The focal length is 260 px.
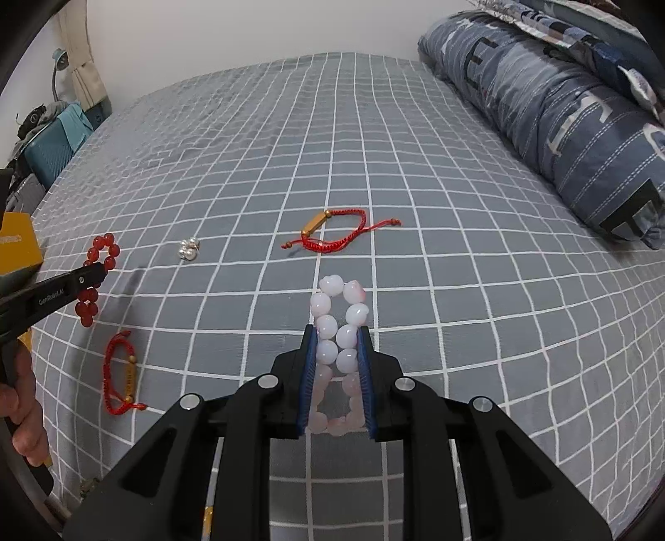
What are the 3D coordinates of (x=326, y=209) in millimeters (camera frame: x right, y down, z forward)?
(-15, -68, 276)

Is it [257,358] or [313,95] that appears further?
[313,95]

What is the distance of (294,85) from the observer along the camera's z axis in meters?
0.572

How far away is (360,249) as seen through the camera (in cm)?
23.8

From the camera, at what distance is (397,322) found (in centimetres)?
19.1

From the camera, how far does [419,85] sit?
0.563 meters

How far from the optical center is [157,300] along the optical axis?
0.204 m

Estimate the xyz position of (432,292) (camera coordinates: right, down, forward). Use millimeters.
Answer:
(78, 18, 206)

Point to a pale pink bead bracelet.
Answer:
[339,325]

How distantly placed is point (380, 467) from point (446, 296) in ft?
0.475

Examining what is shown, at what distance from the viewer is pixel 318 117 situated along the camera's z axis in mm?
462

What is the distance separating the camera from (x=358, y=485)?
0.399 ft

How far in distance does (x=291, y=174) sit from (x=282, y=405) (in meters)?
0.318

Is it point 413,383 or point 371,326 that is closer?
point 413,383

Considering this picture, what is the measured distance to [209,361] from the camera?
0.170 m

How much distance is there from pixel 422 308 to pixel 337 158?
0.261 meters

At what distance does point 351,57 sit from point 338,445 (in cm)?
98.6

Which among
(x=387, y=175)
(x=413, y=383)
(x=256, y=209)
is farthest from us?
(x=387, y=175)
